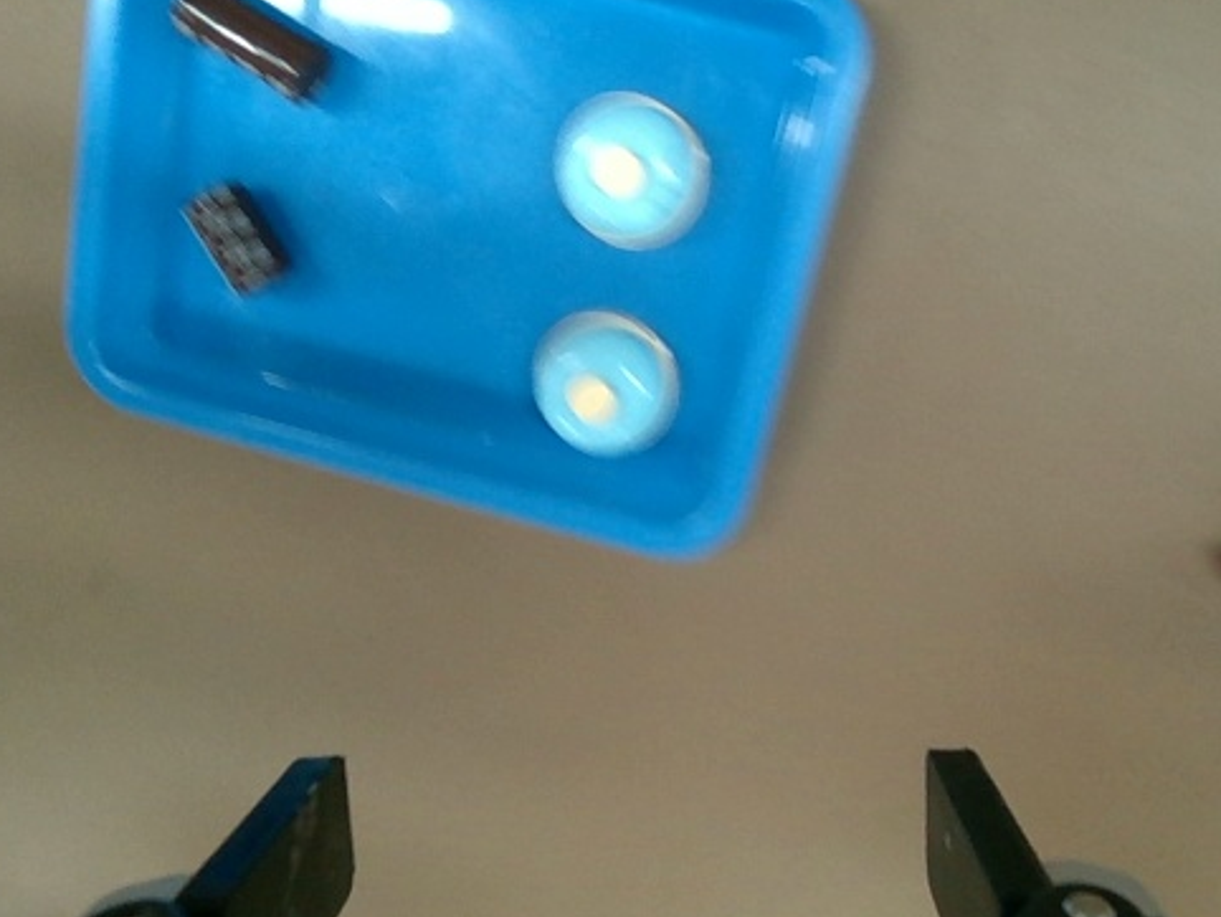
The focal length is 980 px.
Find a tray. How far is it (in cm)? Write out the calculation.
Position in the image: (480, 11)
Endpoints: (85, 93), (810, 281)
Size in the image = √((810 - 85)² + (281 - 93)²) = 749 px
True size ≈ 33.4 cm
Depth = focal length × true size / size in the image = 980 × 33.4 / 749 = 43.7 cm
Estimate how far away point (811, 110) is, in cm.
42.3
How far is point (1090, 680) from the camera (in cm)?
48.7
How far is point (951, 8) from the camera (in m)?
0.42
